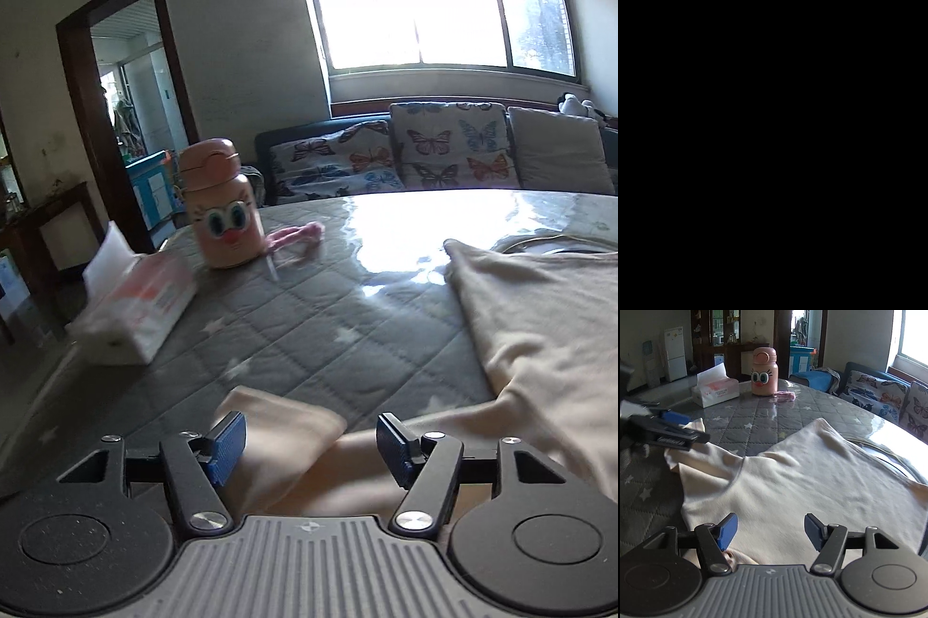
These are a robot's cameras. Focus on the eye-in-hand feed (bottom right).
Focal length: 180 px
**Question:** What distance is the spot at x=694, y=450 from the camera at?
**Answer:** approx. 27.5 cm

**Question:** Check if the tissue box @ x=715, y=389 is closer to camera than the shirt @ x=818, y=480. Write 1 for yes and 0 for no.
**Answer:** 0

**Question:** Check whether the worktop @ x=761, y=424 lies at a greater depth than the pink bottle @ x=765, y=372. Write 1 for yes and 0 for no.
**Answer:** 0

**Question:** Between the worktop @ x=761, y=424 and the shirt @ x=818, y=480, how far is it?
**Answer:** approx. 18.9 cm

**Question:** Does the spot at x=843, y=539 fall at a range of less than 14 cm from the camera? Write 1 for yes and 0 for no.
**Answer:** 1

